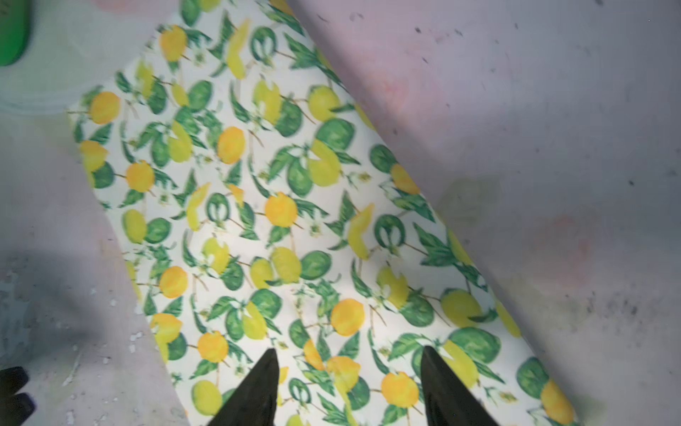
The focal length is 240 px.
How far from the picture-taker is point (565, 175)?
0.501 ft

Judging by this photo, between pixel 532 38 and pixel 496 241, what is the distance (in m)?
0.127

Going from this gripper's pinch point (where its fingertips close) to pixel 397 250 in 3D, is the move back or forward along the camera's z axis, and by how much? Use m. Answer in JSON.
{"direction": "forward", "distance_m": 0.064}

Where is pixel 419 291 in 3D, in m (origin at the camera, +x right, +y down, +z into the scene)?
(0.050, 0.044, 0.157)

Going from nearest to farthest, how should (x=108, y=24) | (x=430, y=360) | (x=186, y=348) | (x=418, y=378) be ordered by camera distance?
(x=430, y=360) → (x=418, y=378) → (x=186, y=348) → (x=108, y=24)

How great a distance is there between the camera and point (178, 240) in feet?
0.630

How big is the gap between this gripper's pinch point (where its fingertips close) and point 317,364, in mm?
82

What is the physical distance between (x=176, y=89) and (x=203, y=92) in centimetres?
2.8

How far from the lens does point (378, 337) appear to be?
0.157 metres

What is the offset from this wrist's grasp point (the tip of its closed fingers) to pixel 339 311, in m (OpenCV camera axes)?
(-0.003, 0.007, 0.065)

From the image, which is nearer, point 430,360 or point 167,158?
point 430,360

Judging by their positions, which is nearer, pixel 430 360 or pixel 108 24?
pixel 430 360

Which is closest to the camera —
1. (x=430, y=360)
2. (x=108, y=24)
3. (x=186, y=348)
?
(x=430, y=360)

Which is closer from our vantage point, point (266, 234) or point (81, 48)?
point (266, 234)

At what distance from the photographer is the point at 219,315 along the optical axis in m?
0.183

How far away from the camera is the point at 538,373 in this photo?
14.8cm

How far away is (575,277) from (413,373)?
0.385 ft

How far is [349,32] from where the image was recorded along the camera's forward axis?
0.174 meters

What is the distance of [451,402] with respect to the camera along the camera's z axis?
0.066m

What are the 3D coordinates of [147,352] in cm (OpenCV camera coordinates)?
(-16.8, 10.7, 20.5)

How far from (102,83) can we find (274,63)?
17.2cm

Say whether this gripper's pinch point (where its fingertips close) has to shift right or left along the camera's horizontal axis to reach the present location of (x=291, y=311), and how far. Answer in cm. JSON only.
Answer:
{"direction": "left", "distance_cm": 3.6}

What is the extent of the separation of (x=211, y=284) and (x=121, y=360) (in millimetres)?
120

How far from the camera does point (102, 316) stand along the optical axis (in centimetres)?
21.5

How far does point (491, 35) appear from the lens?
0.161 metres

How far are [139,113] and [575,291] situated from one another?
34.7 cm

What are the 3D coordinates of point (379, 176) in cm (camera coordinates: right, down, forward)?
(2.5, -2.7, 16.2)
